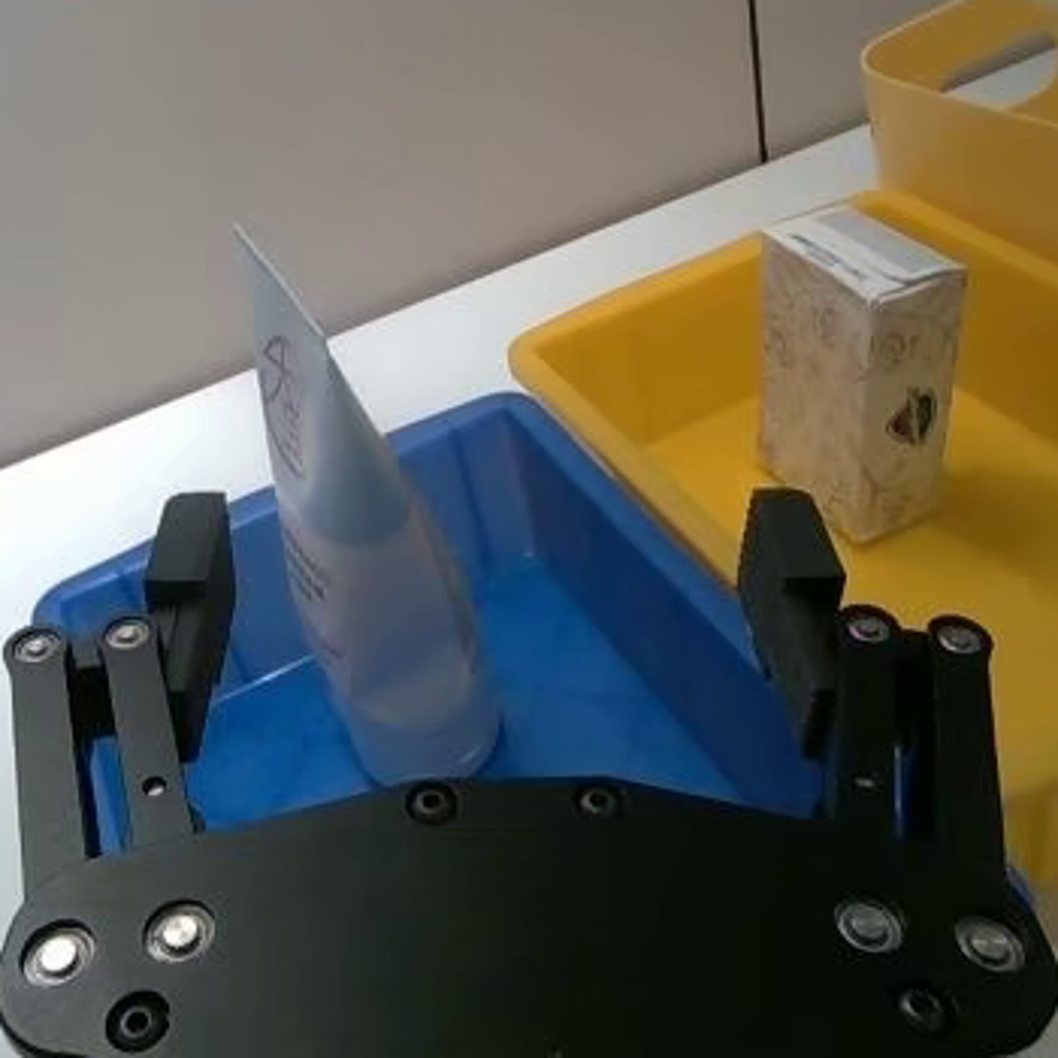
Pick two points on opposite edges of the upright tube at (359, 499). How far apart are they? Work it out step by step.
True span: about 3.2 cm
Edge pixels: (283, 533), (405, 480)
Apparent span = sqrt((405 - 283)^2 + (533 - 480)^2) = 133 px
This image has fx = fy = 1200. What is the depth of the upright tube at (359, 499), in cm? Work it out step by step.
Distance from the camera = focal length * true span / apparent span = 1200 * 3.2 / 133 = 28.9 cm
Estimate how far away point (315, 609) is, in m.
0.29
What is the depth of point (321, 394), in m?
0.25
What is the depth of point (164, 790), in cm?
13.8
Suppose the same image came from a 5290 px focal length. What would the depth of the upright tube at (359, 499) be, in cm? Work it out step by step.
Distance from the camera = focal length * true span / apparent span = 5290 * 3.2 / 133 = 127.3 cm
